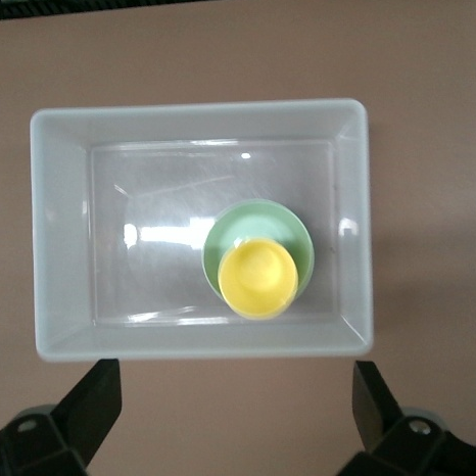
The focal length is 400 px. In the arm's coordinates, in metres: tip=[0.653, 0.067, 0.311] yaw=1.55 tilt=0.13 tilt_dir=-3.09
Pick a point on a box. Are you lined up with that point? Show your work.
Box: at (202, 112)
Spot straight below the gripper: (254, 307)
Gap right in the image: about -0.048 m
Gap up in the image: about 0.192 m
Image right, in the arm's axes = (cos(yaw), sin(yaw)) = (cos(1.55), sin(1.55)) = (0.021, 1.000)
Image up, in the arm's axes = (-sin(yaw), cos(yaw)) = (-1.000, 0.021)
Move = gap right * image right + gap up * image up = -0.048 * (0.021, 1.000) + 0.192 * (-1.000, 0.021) = (-0.193, -0.044) m
Goal = tip + move = (0.653, 0.067) + (-0.193, -0.044) = (0.460, 0.023) m
Distance to move = sqrt((-0.193)^2 + (-0.044)^2) = 0.198 m
Lined up (within 0.02 m)? 0.198 >= 0.02, so no
